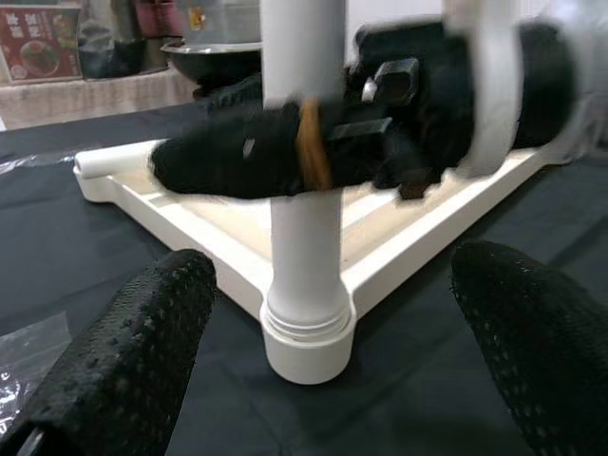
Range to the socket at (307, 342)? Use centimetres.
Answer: I'd estimate 19.5 cm.
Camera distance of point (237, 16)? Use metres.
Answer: I'd estimate 0.894 m.
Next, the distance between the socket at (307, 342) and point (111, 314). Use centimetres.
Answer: Estimated: 14.0 cm.
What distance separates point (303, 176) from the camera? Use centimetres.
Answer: Looks like 12.7 cm.
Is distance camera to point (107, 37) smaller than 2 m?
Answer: Yes
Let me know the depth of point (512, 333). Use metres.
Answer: Close to 0.074 m.
